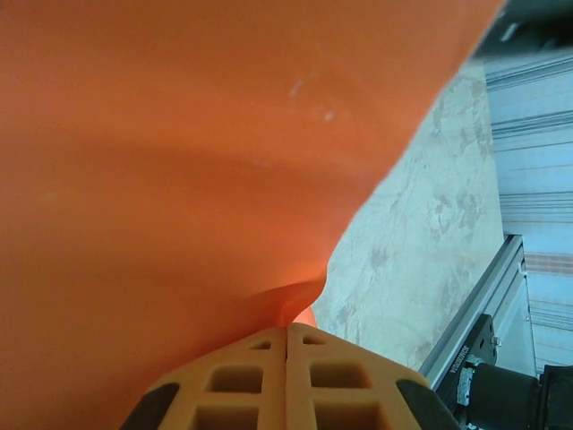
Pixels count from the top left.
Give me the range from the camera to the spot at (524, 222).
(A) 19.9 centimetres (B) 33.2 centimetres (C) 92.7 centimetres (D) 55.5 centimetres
D
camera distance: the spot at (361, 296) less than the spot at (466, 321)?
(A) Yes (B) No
A
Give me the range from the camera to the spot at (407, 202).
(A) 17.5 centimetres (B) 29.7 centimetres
B
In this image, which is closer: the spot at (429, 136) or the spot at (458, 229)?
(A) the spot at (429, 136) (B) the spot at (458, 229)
A
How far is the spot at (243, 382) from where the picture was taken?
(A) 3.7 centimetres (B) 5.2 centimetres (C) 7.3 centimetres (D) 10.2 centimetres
C
